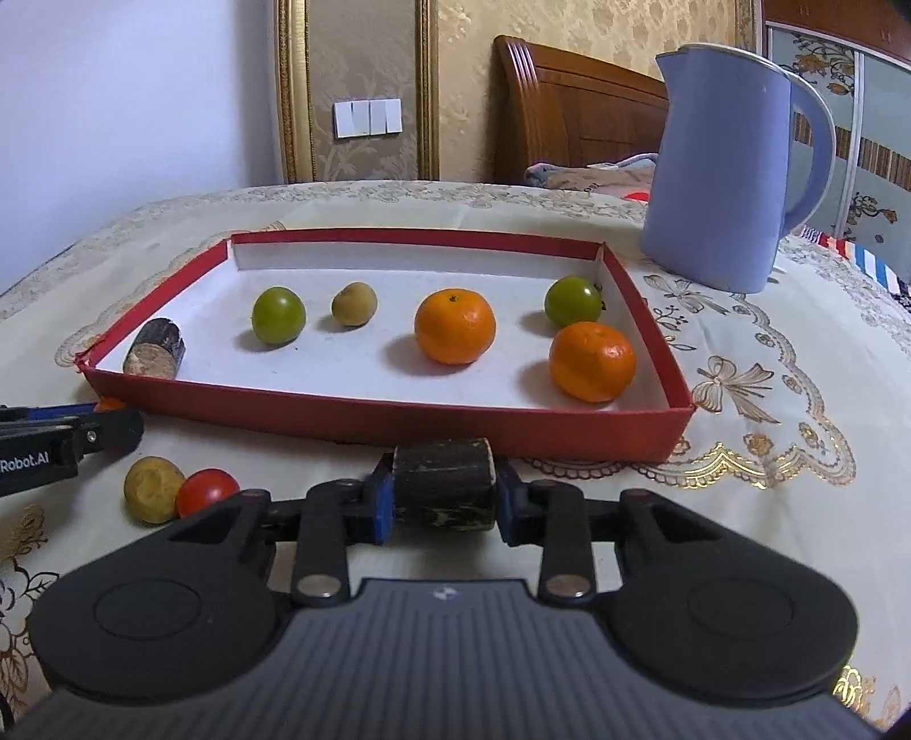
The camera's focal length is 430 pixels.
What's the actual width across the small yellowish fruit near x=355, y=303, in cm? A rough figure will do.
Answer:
3
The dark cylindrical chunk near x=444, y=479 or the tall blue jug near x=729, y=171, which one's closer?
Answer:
dark cylindrical chunk
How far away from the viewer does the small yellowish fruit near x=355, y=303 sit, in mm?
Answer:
252
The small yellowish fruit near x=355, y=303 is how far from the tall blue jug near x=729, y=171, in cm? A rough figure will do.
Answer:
33
